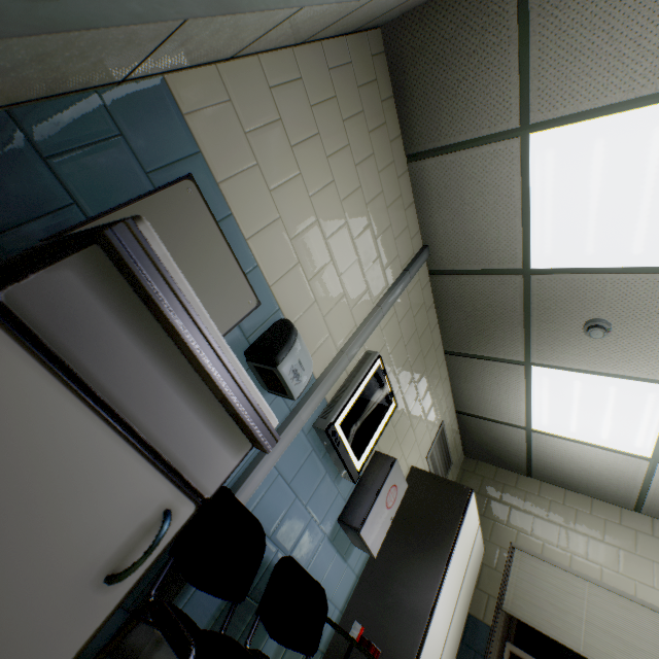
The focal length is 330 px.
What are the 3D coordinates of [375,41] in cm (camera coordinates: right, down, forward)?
(29, -183, 209)

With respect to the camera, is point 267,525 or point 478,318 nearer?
point 267,525

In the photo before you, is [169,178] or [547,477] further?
[547,477]

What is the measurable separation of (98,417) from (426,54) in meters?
2.61

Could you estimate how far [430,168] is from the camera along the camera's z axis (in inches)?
97.9

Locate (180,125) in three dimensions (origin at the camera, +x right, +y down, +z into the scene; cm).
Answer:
(-55, -75, 122)

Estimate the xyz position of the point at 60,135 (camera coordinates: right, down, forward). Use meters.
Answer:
(-0.78, -0.56, 0.96)

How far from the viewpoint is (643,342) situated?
2443 mm

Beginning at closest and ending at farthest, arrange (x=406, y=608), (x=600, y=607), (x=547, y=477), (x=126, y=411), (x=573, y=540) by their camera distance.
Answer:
1. (x=126, y=411)
2. (x=406, y=608)
3. (x=600, y=607)
4. (x=573, y=540)
5. (x=547, y=477)

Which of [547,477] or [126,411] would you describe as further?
[547,477]

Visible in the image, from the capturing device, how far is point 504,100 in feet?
6.59

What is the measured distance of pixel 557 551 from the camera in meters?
3.53

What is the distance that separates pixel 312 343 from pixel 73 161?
1281 mm

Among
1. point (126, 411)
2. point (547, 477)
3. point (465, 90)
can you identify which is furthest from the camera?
point (547, 477)

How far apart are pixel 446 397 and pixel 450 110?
9.34 feet

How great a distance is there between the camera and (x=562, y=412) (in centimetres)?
325

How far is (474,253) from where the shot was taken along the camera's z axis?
2.72 metres

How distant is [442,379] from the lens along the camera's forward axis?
3.67m

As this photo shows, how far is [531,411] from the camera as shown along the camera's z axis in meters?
3.46

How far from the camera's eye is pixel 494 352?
3242mm

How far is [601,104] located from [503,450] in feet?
12.0

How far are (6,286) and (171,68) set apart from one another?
1.07m

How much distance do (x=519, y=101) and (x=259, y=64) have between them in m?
1.56
